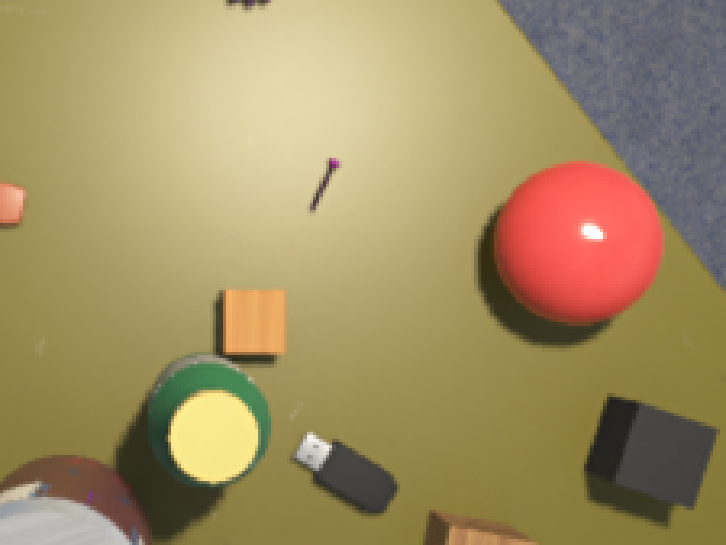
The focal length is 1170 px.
Checking the bottle at (208, 420) against the plug at (350, 472), the farther from the camera turns out to be the plug.
From where the picture was taken, the block at (253, 320) is about 485 mm away.
The camera is separated from the surface at (646, 101) by 1466 mm.
In this image, the depth of the surface at (463, 27) is roughly 524 mm.
Relative to the camera, the surface at (459, 156) sits at a depth of 523 mm.
Measured point to point, the bottle at (208, 420) and the plug at (350, 472) are 122 mm apart.
Along the camera's viewing axis, the surface at (243, 101) is 507 mm out.
